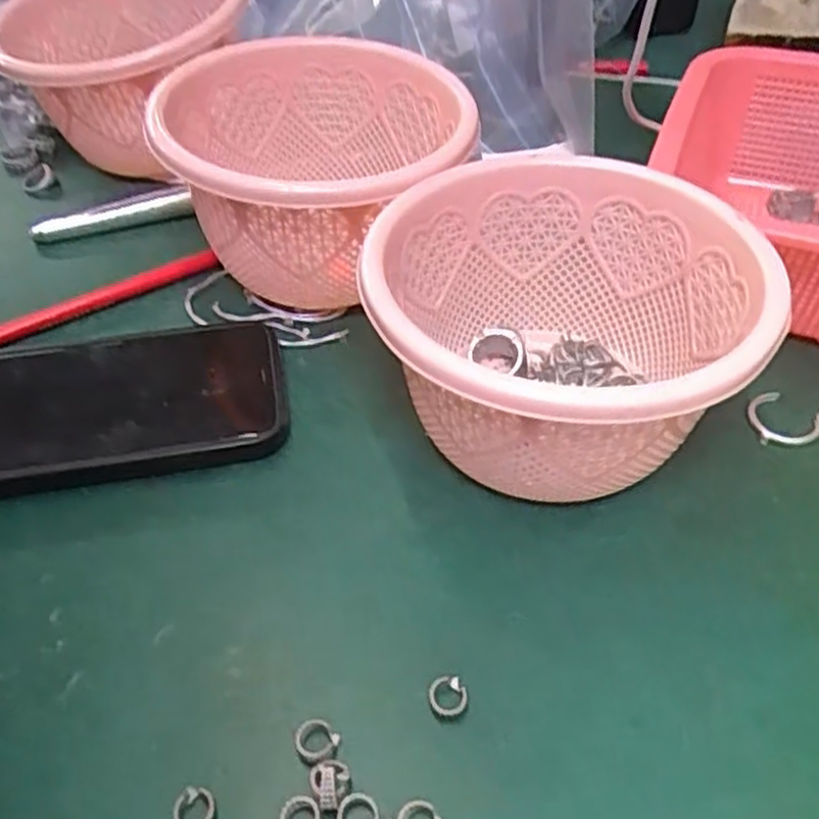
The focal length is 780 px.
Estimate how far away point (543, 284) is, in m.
0.266
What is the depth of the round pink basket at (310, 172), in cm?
38.1
